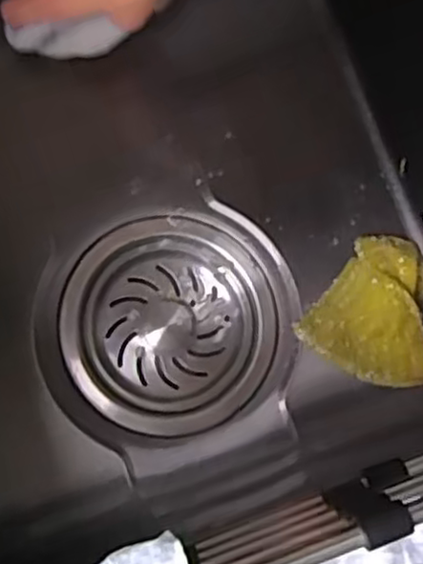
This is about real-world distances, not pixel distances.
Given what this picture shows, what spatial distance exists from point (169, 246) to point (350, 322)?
129 millimetres

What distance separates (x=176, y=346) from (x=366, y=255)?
14.1cm

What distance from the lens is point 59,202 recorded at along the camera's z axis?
693 millimetres

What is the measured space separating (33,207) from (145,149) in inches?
4.88

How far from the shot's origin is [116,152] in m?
0.702

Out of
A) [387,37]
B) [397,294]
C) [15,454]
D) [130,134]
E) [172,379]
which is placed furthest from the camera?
[130,134]

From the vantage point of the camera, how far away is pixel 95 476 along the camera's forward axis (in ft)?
2.027

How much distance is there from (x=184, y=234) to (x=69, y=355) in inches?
4.31

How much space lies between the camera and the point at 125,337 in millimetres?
494

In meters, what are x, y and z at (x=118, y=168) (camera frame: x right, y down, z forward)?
(-0.092, -0.112, 0.707)

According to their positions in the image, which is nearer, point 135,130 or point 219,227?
point 219,227

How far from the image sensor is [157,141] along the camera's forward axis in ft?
2.322

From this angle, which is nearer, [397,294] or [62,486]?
[397,294]

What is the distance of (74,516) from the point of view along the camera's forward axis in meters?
0.581

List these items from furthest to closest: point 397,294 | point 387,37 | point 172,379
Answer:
point 387,37
point 172,379
point 397,294

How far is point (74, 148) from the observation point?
2.257 feet

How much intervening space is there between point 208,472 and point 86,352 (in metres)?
0.144

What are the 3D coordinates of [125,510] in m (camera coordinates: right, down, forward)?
(-0.068, 0.180, 0.573)

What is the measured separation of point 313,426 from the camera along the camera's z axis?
0.602 metres

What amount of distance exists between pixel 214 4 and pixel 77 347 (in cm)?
42.0

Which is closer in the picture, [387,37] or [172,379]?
[172,379]

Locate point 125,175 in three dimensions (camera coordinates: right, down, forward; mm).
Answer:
(-85, -106, 708)

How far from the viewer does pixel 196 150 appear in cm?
71.2
